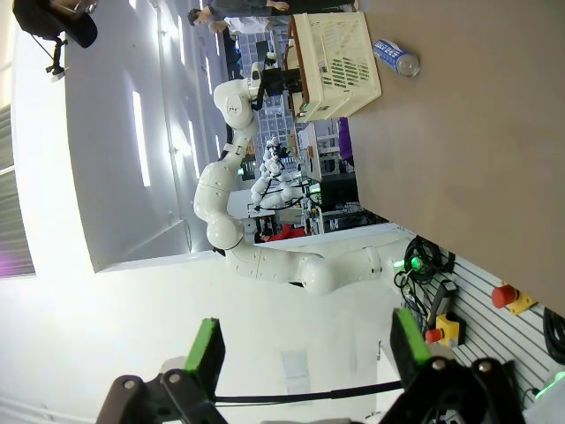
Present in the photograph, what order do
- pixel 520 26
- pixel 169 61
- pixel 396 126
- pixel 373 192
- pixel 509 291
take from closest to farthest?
pixel 520 26 → pixel 509 291 → pixel 396 126 → pixel 373 192 → pixel 169 61

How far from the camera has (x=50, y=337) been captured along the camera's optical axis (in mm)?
2100

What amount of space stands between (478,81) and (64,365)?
3.21 m

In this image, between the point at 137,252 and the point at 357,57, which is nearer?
the point at 357,57

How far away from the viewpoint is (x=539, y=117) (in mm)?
277

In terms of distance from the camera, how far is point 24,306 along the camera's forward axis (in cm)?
204.5

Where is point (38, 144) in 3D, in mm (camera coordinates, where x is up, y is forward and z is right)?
(550, 1805, -1787)

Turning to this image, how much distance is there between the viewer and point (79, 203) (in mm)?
1936

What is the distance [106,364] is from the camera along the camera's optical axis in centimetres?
214.3

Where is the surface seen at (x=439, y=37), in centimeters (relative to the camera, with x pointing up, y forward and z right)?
(31.5, 44.2, 27.2)

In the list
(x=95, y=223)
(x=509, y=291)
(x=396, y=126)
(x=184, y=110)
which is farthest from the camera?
(x=184, y=110)

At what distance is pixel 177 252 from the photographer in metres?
4.00

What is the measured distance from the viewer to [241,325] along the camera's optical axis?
82.17 inches

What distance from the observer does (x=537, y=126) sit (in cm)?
28.4

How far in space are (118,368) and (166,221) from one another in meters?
1.99

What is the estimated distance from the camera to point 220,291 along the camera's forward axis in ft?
6.70

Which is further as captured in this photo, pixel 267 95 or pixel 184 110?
pixel 184 110

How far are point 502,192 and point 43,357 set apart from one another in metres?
3.32

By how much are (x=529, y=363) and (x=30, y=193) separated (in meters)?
2.82

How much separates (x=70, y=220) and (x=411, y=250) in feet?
7.08

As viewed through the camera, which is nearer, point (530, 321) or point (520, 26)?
point (520, 26)

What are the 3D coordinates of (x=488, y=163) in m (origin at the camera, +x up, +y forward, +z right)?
(0.083, 0.402, 0.309)

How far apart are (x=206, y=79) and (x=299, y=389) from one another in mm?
6287
